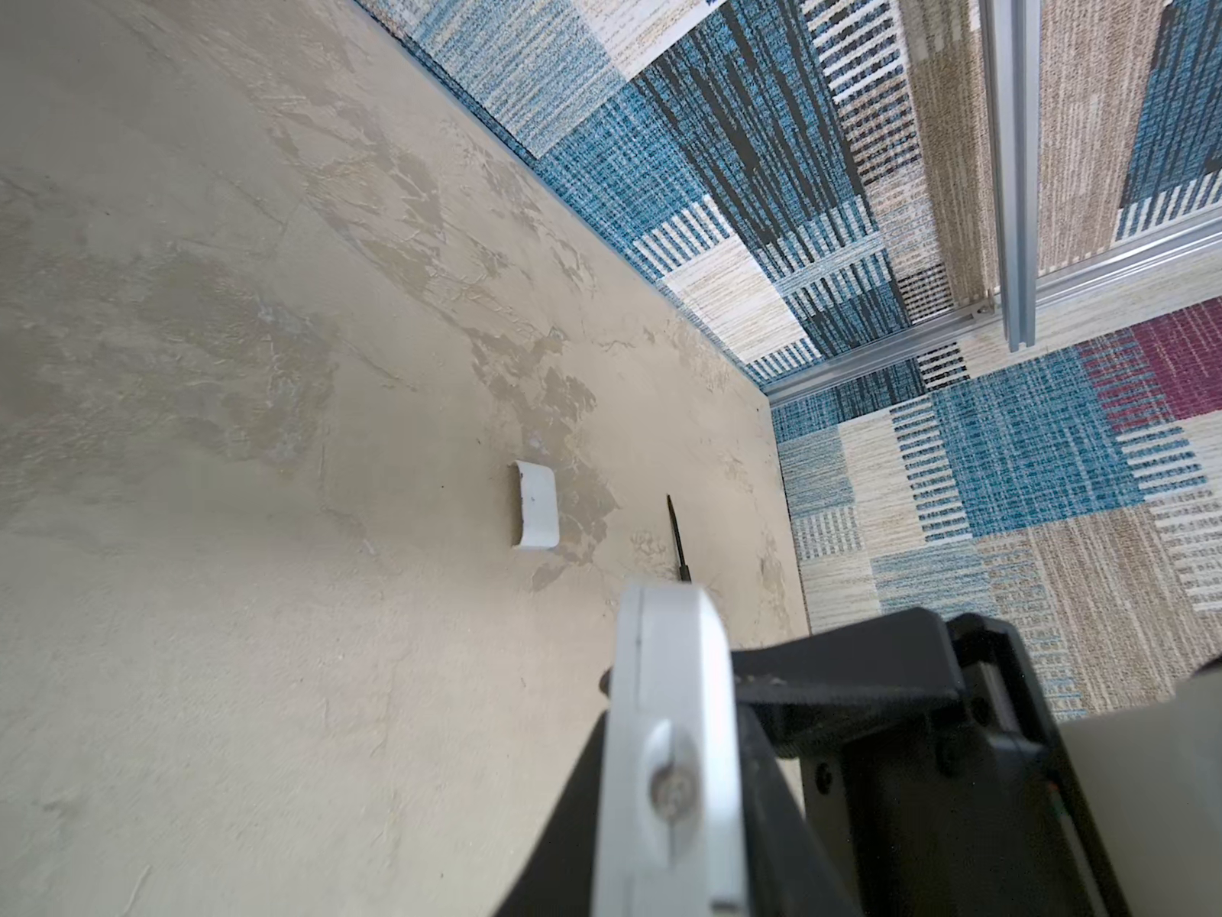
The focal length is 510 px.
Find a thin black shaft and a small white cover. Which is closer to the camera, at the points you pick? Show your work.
Thin black shaft: at (677, 540), depth ≈ 50.4 cm
Small white cover: at (535, 506), depth ≈ 34.1 cm
Depths: 34.1 < 50.4
Closer to the camera: small white cover
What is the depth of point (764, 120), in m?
0.492
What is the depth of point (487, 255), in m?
0.384
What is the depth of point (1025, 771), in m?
0.108
